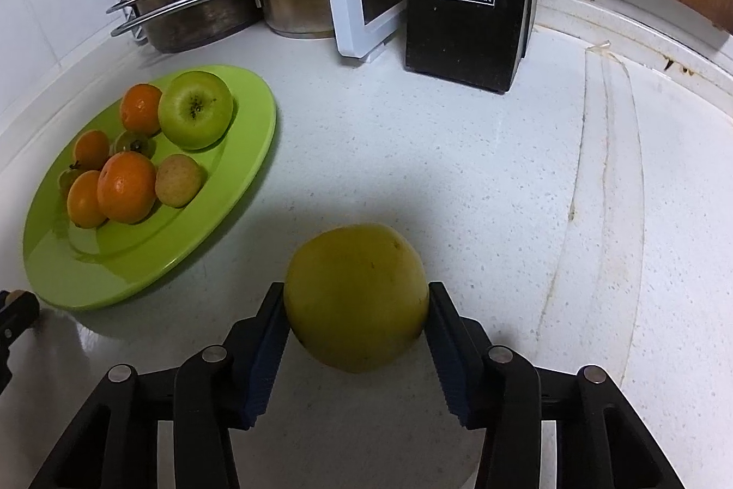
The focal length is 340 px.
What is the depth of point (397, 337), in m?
0.094
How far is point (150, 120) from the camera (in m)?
0.208
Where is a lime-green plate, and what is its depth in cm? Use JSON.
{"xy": [77, 268], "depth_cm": 14.4}
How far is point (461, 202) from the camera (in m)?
0.162
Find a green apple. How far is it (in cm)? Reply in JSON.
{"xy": [195, 110], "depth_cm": 17.6}
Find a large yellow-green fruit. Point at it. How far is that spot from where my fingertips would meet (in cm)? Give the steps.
Where the fingertips would meet: pixel (359, 291), depth ~ 12.9 cm
Large yellow-green fruit: pixel (356, 285), depth ~ 9.3 cm
Forward = object depth - fingertip depth = 9.3 - 12.9 = -3.6 cm
Right of the fingertips ~ -0.1 cm
Down from the fingertips ~ -1.2 cm
Distance = sqrt(forward**2 + right**2 + down**2) = sqrt((-3.6)**2 + (-0.1)**2 + (-1.2)**2) = 3.8 cm
